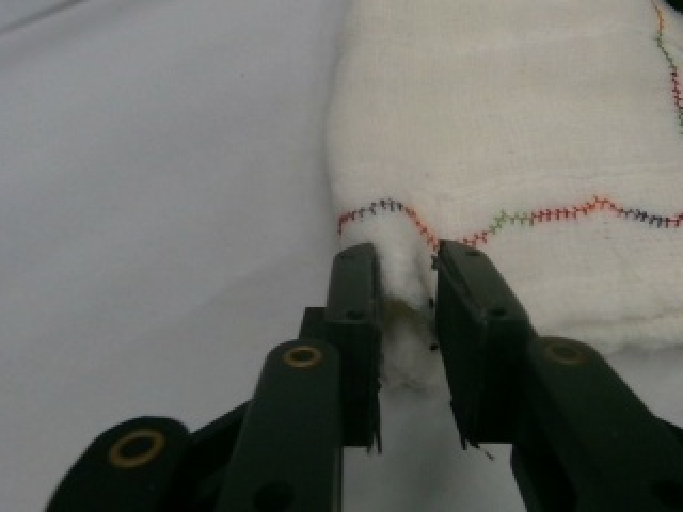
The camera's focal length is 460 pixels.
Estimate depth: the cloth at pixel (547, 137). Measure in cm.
Approximately 13.0 cm.

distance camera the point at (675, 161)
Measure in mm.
Approximately 129 mm.

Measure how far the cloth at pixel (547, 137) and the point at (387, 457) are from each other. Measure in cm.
Approximately 9.7 cm.

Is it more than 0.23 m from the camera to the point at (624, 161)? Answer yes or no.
No.

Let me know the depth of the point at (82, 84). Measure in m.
Approximately 0.152 m.

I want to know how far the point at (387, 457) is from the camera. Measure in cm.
Approximately 11.0 cm.

